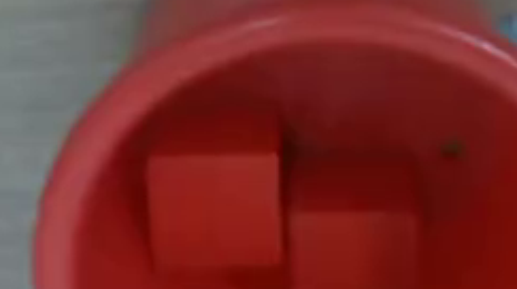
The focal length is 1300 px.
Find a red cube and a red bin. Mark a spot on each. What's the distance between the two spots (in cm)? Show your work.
Red cube: at (211, 160), depth ≈ 24.0 cm
Red bin: at (335, 24), depth ≈ 19.0 cm
Offset in the image plane ≈ 3.1 cm
Depth offset = 24.0 - 19.0 = 5.0 cm
Distance = √(offset in the image plane² + depth offset²) = √(3.1² + 5.0²) = 5.9 cm
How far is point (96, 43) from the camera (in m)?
0.273
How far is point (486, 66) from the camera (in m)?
0.189
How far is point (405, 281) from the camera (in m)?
0.255
